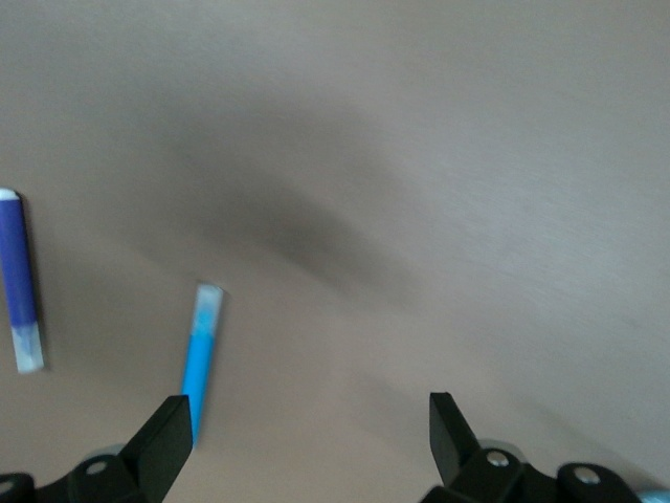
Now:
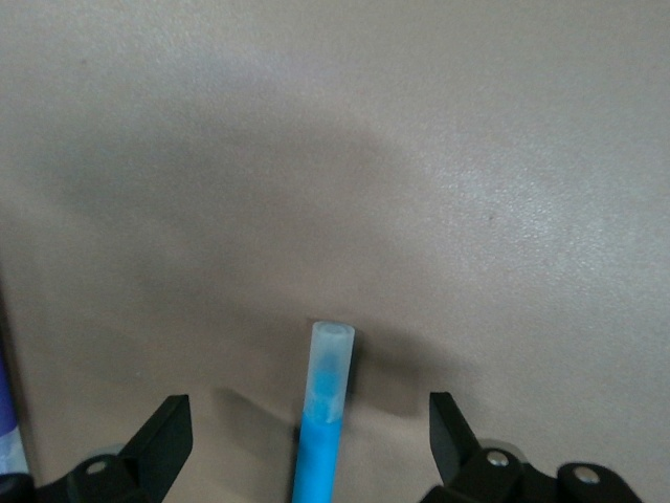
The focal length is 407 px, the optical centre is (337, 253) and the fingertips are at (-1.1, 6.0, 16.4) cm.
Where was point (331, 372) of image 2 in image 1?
[204, 310]
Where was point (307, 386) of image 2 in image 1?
[194, 317]
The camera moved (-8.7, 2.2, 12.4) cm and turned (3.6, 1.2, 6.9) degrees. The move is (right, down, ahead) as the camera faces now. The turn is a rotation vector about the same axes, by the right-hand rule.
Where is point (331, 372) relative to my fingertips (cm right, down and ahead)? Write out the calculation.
Match in image 1: (204, 310)
Lens distortion: small
With the camera's turn undone = (204, 310) rotated by (-3.6, -1.2, -6.9) degrees = (202, 353)
Disparity in x = 202 − 331 = -129 px
Pixels from centre = 202 − 337 = -135 px
Depth = (focal length × move right − pixels from centre × move ahead) / disparity = (407 × (-8.7) − (-135) × 12.4) / (-129) = (-3540.9 − (-1674)) / (-129) = -1866.9 / (-129) = 14.5 cm
Right of the camera = (x − centre x) × depth / focal length = (331 − 337) × 14.5 / 407 = -0.2 cm
Down from the camera = (y − centre y) × depth / focal length = (372 − 253) × 14.5 / 407 = 4.2 cm
From the fingertips = (right, down, depth) − fingertips = (-0.2, 4.2, 14.5) − (-1.1, 6.0, 16.4) = (0.9, -1.8, -1.9) cm
Would closing now pinch that exact spot? no
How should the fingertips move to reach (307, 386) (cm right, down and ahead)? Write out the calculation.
Match in image 1: (194, 317)
Lens distortion: small
With the camera's turn undone = (194, 317) rotated by (-3.6, -1.2, -6.9) degrees = (193, 362)
Disparity in x = 193 − 307 = -114 px
Pixels from centre = 193 − 337 = -144 px
Depth = (focal length × move right − pixels from centre × move ahead) / disparity = (407 × (-8.7) − (-144) × 12.4) / (-114) = (-3540.9 − (-1785.6)) / (-114) = -1755.3 / (-114) = 15.4 cm
Right of the camera = (x − centre x) × depth / focal length = (307 − 337) × 15.4 / 407 = -1.1 cm
Down from the camera = (y − centre y) × depth / focal length = (386 − 253) × 15.4 / 407 = 5.0 cm
From the fingertips = (right, down, depth) − fingertips = (-1.1, 5.0, 15.4) − (-1.1, 6.0, 16.4) = (0.0, -1.0, -1.0) cm
Would closing now pinch that exact spot? maybe
